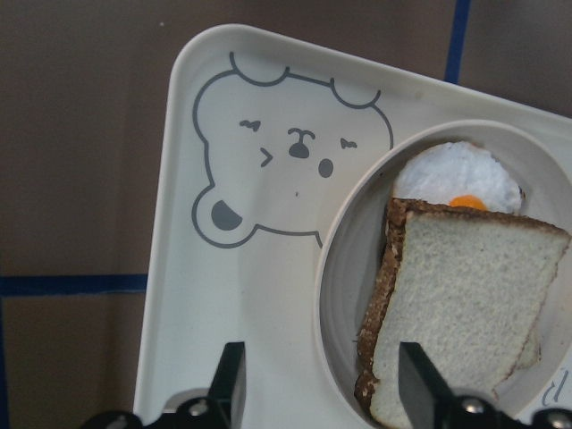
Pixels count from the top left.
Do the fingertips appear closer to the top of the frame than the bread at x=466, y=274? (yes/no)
No.
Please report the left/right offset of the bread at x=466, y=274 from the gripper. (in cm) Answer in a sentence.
For the fingers to line up with the bread at x=466, y=274, the hand should shift 8.3 centimeters to the right.
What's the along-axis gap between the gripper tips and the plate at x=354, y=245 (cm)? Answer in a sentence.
To be level with the plate at x=354, y=245, the gripper must still advance 8.9 centimeters.
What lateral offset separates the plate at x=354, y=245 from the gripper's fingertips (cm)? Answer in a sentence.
The lateral move that lines the hand up with the plate at x=354, y=245 is 2.6 centimeters to the right.
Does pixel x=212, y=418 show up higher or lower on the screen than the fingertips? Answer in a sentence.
In the picture, pixel x=212, y=418 appears lower than the fingertips.
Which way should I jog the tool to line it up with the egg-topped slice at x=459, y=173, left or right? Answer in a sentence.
To grasp the egg-topped slice at x=459, y=173, the jaws have to slide right.
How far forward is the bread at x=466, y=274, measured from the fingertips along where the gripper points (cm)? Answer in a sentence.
The gripper's remaining advance to be level with the bread at x=466, y=274 is 6.6 centimeters.
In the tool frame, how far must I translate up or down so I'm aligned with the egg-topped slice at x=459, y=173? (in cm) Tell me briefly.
Go 7.2 centimeters up.
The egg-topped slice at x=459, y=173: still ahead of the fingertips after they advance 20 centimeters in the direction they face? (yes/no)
no
